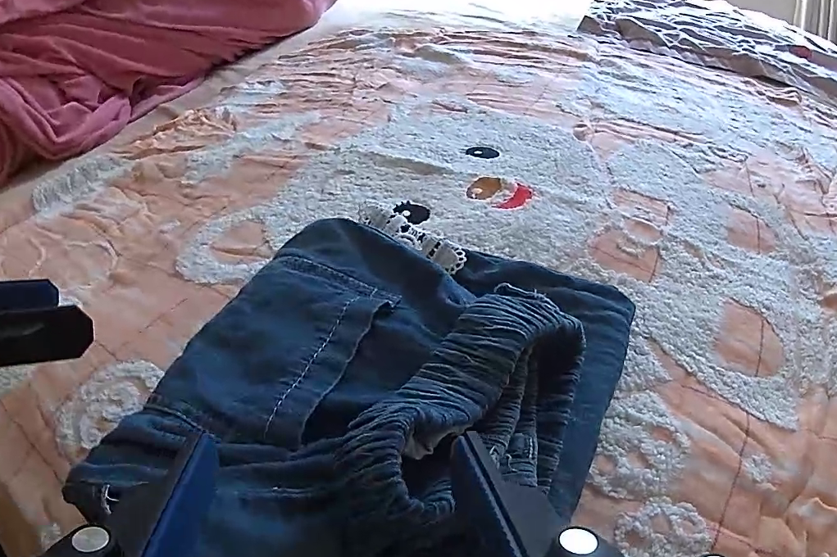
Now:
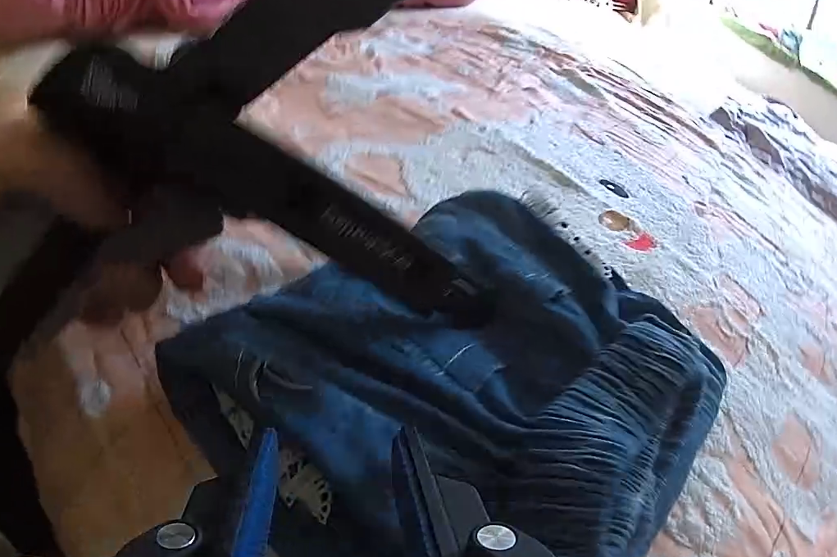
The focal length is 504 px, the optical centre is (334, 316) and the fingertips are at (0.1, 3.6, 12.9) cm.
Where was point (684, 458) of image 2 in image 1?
[585, 410]
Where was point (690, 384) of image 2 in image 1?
[539, 343]
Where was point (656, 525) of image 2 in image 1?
[572, 491]
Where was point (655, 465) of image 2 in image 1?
[536, 431]
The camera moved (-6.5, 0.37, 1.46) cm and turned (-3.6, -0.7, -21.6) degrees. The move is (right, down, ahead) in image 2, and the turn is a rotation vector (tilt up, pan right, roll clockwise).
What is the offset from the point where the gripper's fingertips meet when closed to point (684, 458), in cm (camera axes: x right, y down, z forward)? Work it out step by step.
Same point in image 1: (585, 410)
Lens distortion: too large to triangulate
Depth by eye ≈ 17.3 cm
Right of the camera ≈ 15.2 cm
Down from the camera ≈ 6.1 cm
From the fingertips = (right, down, depth) - fingertips = (15.2, 6.1, 17.3) - (0.1, 3.6, 12.9) = (15.1, 2.5, 4.4) cm
Would closing now pinch that exact spot? no
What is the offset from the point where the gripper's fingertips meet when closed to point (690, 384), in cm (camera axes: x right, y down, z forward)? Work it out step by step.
Same point in image 1: (539, 343)
Lens distortion: too large to triangulate
Depth by eye ≈ 16.3 cm
Right of the camera ≈ 14.2 cm
Down from the camera ≈ 2.7 cm
From the fingertips = (right, down, depth) - fingertips = (14.2, 2.7, 16.3) - (0.1, 3.6, 12.9) = (14.1, -0.9, 3.4) cm
Would closing now pinch that exact spot? no
